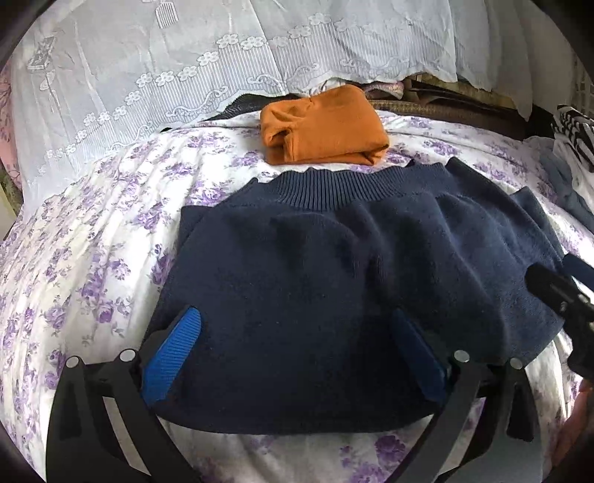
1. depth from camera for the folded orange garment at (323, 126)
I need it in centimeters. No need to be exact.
27 centimeters
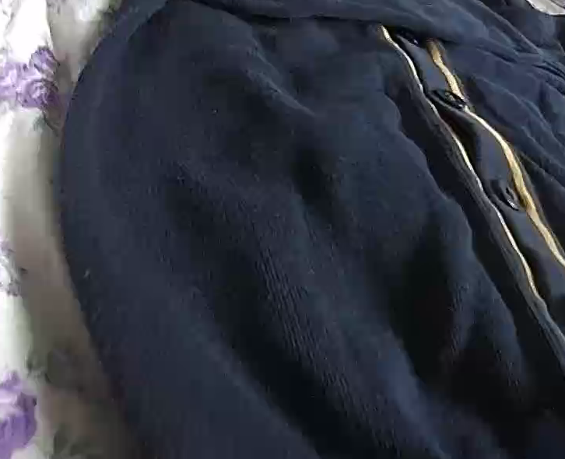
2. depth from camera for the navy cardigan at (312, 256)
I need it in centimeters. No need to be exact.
13 centimeters
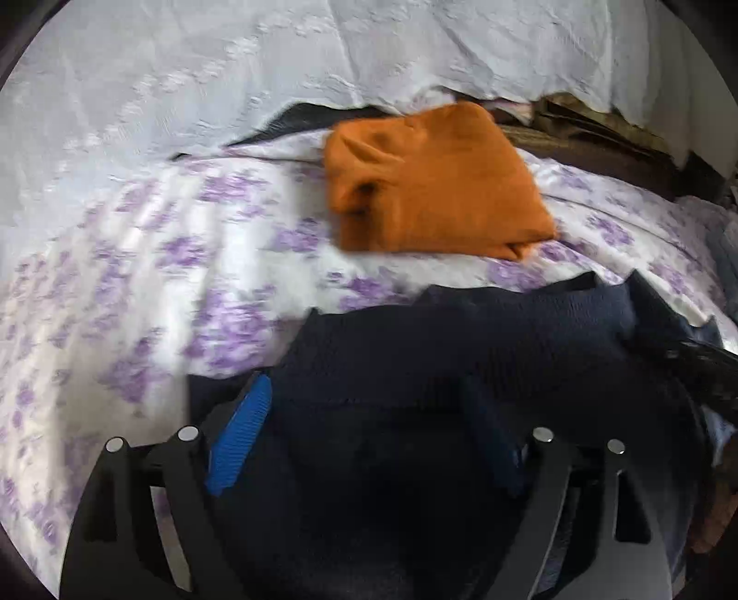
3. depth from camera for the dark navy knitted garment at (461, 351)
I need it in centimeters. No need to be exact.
12 centimeters
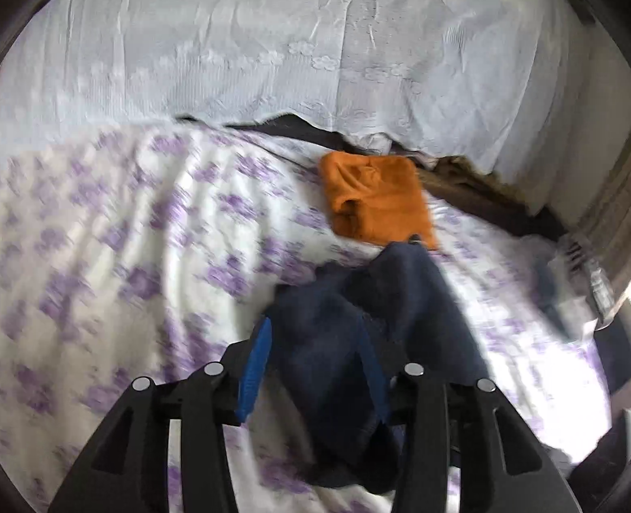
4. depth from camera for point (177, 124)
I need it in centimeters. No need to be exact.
37 centimeters
